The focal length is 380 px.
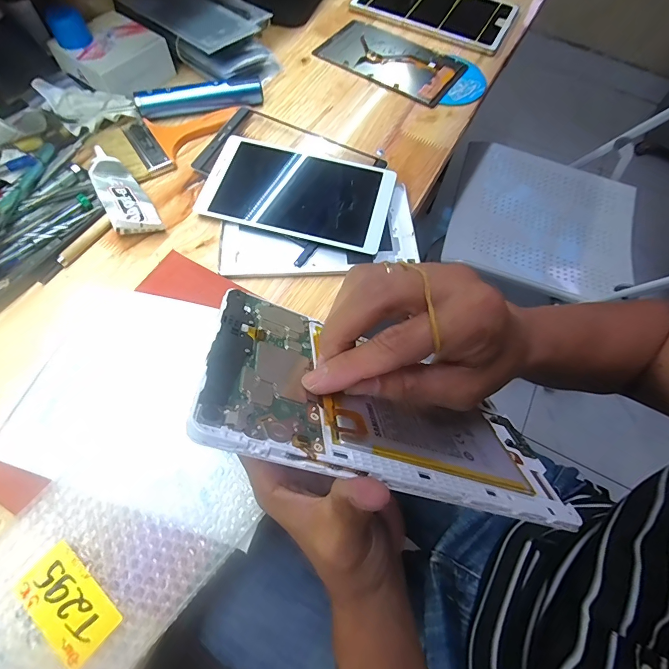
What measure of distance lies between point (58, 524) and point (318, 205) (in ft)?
1.18

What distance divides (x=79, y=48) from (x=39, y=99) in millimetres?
77

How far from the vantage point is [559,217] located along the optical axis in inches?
31.81

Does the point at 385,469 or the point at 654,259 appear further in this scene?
the point at 654,259

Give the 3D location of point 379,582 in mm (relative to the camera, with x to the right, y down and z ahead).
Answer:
(24, 133, 202)

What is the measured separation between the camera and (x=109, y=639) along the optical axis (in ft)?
0.80

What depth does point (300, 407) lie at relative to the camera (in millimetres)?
168

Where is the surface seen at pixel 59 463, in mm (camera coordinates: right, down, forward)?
(-211, 99, 289)

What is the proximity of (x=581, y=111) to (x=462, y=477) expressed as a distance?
1846 mm

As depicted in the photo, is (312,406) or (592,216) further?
(592,216)

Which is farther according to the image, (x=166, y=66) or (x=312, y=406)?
(x=166, y=66)

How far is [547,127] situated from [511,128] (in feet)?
0.45

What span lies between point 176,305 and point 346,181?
9.10 inches

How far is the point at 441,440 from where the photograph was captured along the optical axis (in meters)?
0.20

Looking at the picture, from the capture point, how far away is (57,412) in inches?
12.16

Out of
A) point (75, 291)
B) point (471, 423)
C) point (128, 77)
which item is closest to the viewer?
point (471, 423)

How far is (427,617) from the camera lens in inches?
15.02

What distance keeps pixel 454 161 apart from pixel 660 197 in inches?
30.80

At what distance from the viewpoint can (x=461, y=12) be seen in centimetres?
62.9

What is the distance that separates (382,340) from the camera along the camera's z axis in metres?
0.17

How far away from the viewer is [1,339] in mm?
346

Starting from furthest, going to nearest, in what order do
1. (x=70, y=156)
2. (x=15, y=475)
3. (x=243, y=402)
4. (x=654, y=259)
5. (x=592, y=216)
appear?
(x=654, y=259), (x=592, y=216), (x=70, y=156), (x=15, y=475), (x=243, y=402)

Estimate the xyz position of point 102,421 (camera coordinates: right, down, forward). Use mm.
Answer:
(-190, 71, 308)
